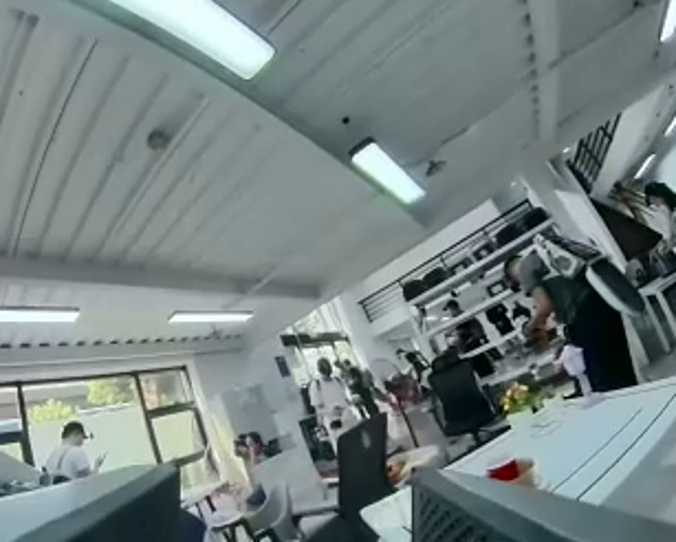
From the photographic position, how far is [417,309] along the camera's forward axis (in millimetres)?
4213

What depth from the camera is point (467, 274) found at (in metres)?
3.948

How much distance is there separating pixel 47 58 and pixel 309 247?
316.4 cm

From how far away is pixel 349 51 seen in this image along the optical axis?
6.502ft

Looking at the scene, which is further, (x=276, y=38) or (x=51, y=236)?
(x=51, y=236)

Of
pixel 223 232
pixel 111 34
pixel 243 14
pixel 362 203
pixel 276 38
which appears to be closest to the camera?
pixel 111 34

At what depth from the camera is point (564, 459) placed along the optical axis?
635mm

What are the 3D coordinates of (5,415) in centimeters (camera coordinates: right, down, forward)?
(-387.1, 161.9, 252.1)

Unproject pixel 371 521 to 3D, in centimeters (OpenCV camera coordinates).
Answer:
(10.9, 65.2, 74.5)

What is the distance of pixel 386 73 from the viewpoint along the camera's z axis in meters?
2.271

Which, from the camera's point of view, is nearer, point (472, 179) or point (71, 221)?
point (71, 221)

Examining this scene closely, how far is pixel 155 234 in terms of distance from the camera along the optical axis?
2.591 metres

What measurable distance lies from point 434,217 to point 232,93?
3.405 metres

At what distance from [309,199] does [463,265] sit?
6.992 ft

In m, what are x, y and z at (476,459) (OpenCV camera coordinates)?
(0.441, 0.557, 0.907)

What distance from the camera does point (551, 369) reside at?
2.587m

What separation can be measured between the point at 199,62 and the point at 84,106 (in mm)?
683

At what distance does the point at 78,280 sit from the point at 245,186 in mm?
1629

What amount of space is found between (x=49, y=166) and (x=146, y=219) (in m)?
0.885

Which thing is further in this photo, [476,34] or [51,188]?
[476,34]

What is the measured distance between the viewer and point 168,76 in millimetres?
1560

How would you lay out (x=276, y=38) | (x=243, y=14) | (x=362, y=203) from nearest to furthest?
1. (x=243, y=14)
2. (x=276, y=38)
3. (x=362, y=203)

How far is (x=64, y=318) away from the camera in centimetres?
228.6
